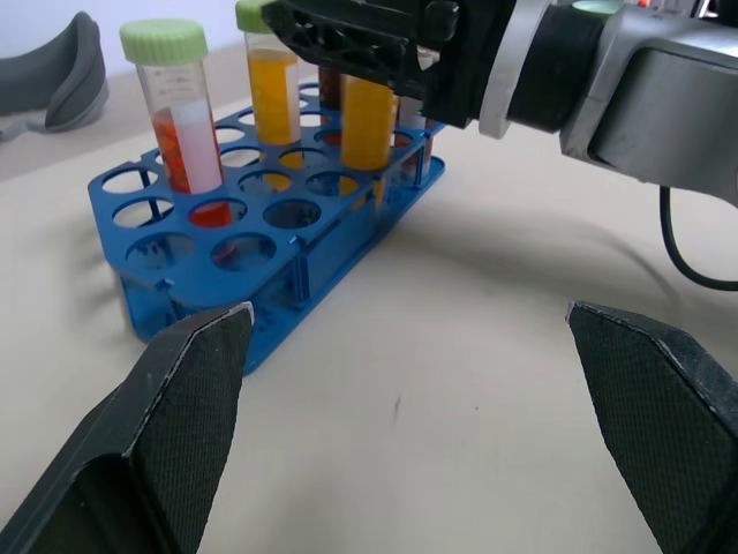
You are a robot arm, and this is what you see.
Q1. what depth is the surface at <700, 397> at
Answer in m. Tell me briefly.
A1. The surface at <700, 397> sits 0.063 metres from the camera.

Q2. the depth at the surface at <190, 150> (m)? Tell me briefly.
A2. From the lens, the surface at <190, 150> is about 0.217 metres away.

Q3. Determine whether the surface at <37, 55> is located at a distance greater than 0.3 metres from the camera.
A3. Yes

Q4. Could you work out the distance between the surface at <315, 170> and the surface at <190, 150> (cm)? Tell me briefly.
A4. The distance from the surface at <315, 170> to the surface at <190, 150> is 6.6 centimetres.

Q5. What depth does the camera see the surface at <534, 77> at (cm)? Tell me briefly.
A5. From the viewpoint of this photo, the surface at <534, 77> is 17.3 centimetres away.

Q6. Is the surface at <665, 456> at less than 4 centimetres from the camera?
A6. No

